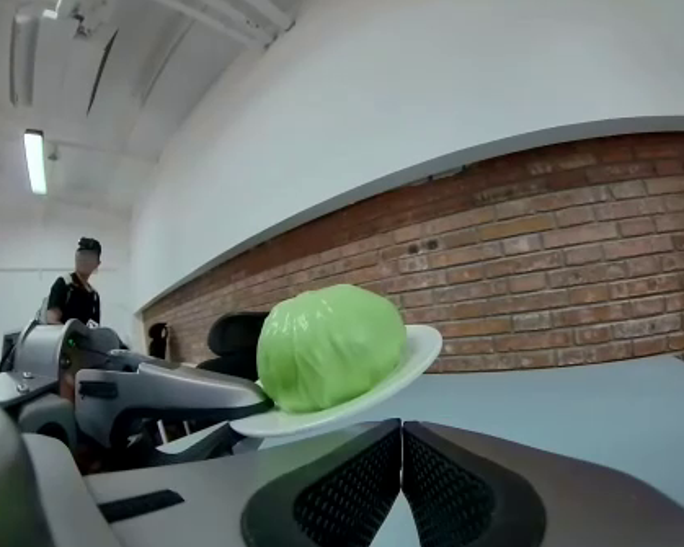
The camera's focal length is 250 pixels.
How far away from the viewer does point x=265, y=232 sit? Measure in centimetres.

114.0

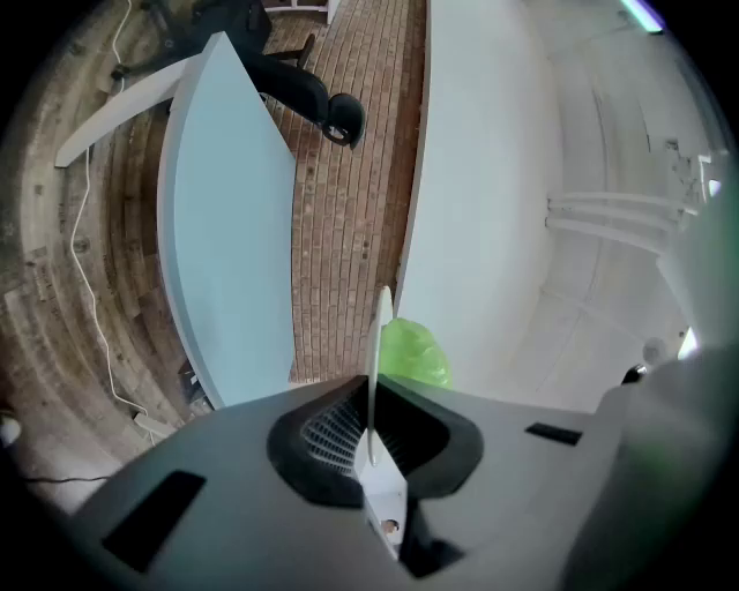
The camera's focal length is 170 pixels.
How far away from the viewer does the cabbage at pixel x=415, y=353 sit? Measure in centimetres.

11.8

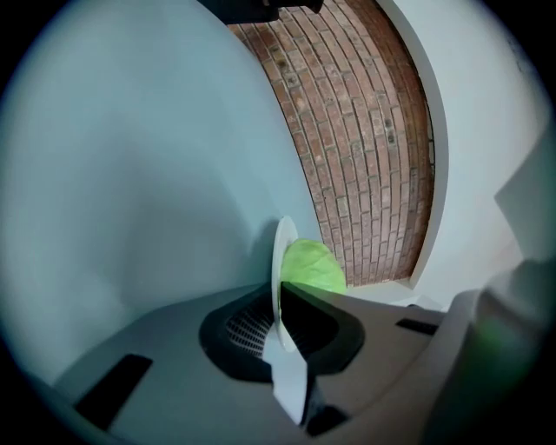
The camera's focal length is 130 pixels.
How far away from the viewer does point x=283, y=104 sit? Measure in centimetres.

44.0

